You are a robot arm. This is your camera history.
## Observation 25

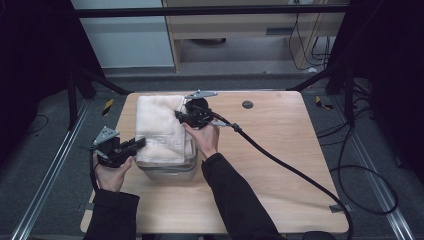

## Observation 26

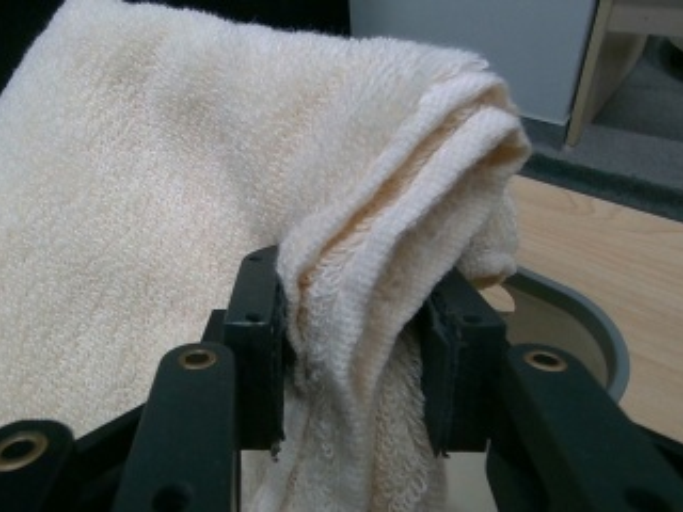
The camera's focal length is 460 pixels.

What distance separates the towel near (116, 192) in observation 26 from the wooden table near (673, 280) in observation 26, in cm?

34.1 cm

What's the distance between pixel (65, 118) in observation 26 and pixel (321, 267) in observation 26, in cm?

8.5 cm

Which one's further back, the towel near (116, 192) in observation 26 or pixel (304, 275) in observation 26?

the towel near (116, 192) in observation 26

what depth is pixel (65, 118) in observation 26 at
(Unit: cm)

11.6 cm

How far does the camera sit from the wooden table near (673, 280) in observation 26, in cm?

31.7 cm

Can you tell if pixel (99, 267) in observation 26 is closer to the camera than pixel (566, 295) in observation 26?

yes

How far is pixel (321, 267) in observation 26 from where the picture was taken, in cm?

8.4 cm

